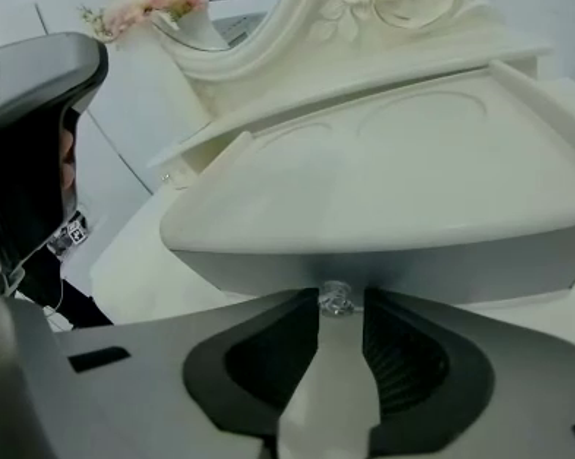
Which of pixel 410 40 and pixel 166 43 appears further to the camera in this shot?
pixel 166 43

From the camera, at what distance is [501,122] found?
0.211 ft

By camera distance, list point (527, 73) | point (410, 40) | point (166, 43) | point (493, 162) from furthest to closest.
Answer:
point (166, 43)
point (410, 40)
point (527, 73)
point (493, 162)

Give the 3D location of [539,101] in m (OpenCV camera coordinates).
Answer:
(0.114, -0.055, 0.048)

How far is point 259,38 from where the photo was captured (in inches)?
10.47

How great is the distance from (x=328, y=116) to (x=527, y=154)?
144 millimetres

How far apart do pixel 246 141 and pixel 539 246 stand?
23.7cm

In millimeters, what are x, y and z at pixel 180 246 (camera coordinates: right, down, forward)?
(-72, 13, 152)

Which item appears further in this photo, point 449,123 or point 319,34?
point 319,34

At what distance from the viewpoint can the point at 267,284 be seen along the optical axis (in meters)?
0.140

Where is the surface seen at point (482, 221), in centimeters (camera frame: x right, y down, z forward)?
(6.0, 0.0, 5.2)

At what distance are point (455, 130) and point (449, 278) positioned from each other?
0.074 meters

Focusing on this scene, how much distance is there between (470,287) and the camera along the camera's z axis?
76mm

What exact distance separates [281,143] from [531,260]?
176mm

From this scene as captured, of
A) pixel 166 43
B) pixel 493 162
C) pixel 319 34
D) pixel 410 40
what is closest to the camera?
pixel 493 162

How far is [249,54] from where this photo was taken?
0.970 feet

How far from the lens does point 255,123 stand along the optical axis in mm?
280

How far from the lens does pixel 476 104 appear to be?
0.262ft

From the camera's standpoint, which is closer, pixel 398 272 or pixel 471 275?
pixel 471 275

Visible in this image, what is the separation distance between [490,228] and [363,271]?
6.0 centimetres

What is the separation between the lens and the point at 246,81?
34.3 cm

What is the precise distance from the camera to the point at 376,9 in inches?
6.69

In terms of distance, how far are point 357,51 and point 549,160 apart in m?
0.286
